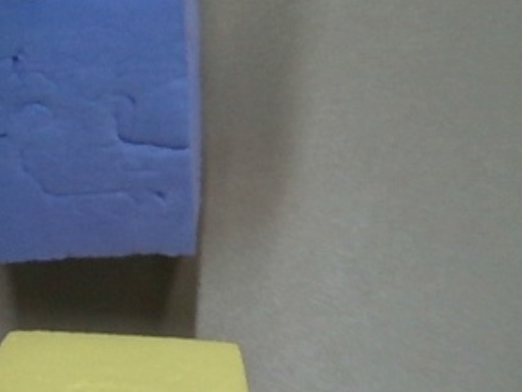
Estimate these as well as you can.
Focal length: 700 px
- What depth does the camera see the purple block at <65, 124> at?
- about 15.6 cm
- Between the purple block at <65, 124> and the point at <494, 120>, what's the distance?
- about 12.8 cm
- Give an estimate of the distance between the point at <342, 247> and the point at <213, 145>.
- about 5.2 cm
